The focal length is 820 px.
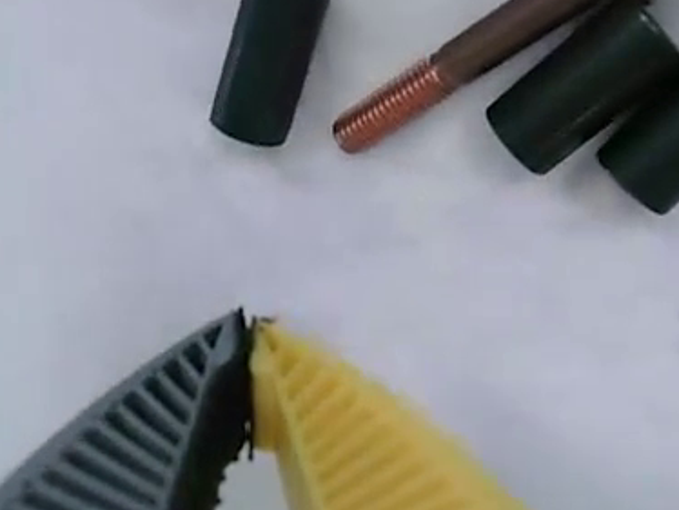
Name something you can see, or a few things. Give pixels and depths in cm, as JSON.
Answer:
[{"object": "lone black sleeve", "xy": [269, 55], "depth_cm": 17.1}]

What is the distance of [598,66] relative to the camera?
151 millimetres

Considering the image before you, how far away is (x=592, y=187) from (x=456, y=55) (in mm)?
42

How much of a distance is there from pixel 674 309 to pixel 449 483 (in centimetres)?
10.3

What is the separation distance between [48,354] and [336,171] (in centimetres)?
10.5

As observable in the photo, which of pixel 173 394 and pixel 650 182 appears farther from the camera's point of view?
pixel 650 182

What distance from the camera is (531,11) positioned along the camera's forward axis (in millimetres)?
155

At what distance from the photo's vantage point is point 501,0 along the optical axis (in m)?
0.168

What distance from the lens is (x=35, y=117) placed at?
8.24 inches

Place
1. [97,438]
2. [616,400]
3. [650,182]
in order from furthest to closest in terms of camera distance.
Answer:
[616,400] > [650,182] > [97,438]

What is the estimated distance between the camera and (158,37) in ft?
0.629

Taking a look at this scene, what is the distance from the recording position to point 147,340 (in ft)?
0.727

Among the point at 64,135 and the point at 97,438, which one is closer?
the point at 97,438

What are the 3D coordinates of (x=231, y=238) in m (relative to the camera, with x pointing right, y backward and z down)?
(-0.027, -0.204, -0.004)

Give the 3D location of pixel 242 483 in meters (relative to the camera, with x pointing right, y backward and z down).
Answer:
(-0.027, -0.228, 0.063)

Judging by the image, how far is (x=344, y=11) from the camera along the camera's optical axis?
0.582 feet

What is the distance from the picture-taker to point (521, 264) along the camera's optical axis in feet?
0.609

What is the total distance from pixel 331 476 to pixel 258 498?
0.441 feet
